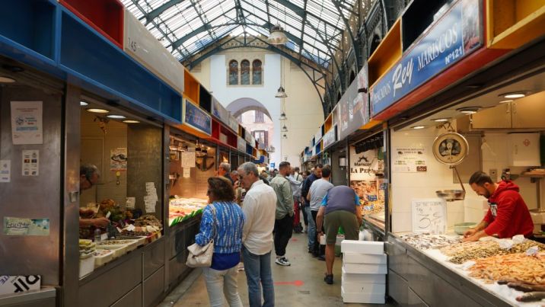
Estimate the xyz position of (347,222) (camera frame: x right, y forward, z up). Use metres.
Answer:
(1.10, 5.54, -1.02)

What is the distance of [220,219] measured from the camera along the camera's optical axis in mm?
3363

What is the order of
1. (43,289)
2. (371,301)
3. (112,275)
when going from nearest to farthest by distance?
(43,289) < (112,275) < (371,301)

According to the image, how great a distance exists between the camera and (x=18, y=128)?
2.71 metres

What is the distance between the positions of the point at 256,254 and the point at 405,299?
178cm

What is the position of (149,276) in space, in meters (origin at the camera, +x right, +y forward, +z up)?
(-1.44, 4.43, -1.44)

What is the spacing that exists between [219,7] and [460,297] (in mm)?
21240

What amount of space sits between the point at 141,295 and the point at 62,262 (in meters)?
1.66

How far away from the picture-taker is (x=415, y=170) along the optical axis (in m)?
5.05

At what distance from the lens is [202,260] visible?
3242 millimetres

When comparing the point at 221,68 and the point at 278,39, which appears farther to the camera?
the point at 221,68

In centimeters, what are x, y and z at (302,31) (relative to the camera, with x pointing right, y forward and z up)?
(163, 2048, 661)

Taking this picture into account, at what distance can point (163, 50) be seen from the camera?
435cm

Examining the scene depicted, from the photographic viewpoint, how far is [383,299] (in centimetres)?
477

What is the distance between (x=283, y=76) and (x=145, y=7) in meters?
11.8

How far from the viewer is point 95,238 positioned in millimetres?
3949

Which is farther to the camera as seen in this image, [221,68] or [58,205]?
[221,68]

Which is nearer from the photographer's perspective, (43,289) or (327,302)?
(43,289)

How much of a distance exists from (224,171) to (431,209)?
3.70 meters

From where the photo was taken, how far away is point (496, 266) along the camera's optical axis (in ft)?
9.78

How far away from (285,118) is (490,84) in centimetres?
2255

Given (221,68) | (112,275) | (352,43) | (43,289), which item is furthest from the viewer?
(221,68)

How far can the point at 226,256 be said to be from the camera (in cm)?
339
